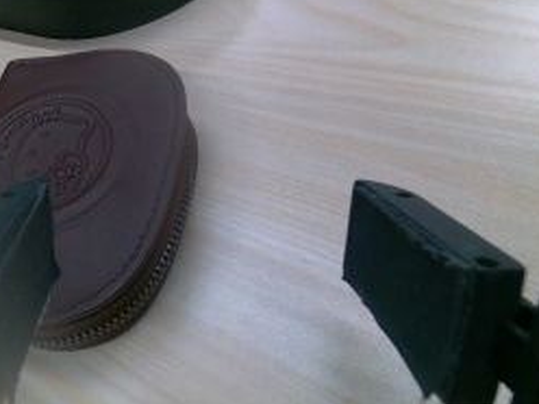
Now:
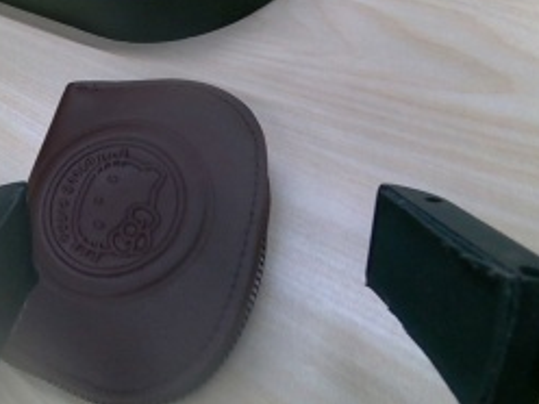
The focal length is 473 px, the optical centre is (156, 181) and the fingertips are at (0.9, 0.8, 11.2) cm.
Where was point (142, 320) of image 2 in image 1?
[68, 248]
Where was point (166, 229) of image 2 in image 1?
[93, 168]
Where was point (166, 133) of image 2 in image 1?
[95, 91]
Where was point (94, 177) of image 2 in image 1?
[28, 133]
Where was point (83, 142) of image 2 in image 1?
[18, 106]
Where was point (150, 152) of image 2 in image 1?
[80, 108]
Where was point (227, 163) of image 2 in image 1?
[150, 109]
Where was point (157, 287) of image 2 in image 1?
[83, 218]
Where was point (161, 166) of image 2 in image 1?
[90, 117]
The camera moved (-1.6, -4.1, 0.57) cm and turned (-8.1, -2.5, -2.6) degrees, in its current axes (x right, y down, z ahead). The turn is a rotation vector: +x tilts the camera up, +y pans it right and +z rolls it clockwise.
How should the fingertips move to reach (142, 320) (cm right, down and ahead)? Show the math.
Same point in image 1: (68, 248)
Lens distortion: small
Without the rotation = (68, 248) rotated by (8.1, 2.5, 2.6) degrees = (89, 177)
Shift in y = 177 - 320 = -143 px
Pixels from centre = 177 - 181 = -4 px
Depth = (focal length · move down - pixels from centre · move ahead) / shift = (473 · (-4.1) - (-4) · 0.57) / (-143) = (-1939.3 - (-2.28)) / (-143) = -1937.02 / (-143) = 13.5 cm
Right of the camera = (x - centre x) · depth / focal length = (142 - 156) · 13.5 / 473 = -0.4 cm
Down from the camera = (y - centre y) · depth / focal length = (320 - 181) · 13.5 / 473 = 4.0 cm
Offset = (right, down, depth) - fingertips = (-0.4, 4.0, 13.5) - (0.9, 0.8, 11.2) = (-1.3, 3.2, 2.3) cm
If I closed now, would that point be between the fingertips? no
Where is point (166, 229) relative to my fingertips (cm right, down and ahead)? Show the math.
Same point in image 1: (93, 168)
Lens distortion: small
Without the rotation = (93, 168) rotated by (8.1, 2.5, 2.6) degrees = (115, 98)
Shift in y = 98 - 229 = -131 px
Pixels from centre = 98 - 181 = -83 px
Depth = (focal length · move down - pixels from centre · move ahead) / shift = (473 · (-4.1) - (-83) · 0.57) / (-131) = (-1939.3 - (-47.31)) / (-131) = -1891.99 / (-131) = 14.4 cm
Right of the camera = (x - centre x) · depth / focal length = (166 - 156) · 14.4 / 473 = 0.3 cm
Down from the camera = (y - centre y) · depth / focal length = (229 - 181) · 14.4 / 473 = 1.5 cm
Offset = (right, down, depth) - fingertips = (0.3, 1.5, 14.4) - (0.9, 0.8, 11.2) = (-0.6, 0.7, 3.2) cm
If I closed now, would that point be between the fingertips? no
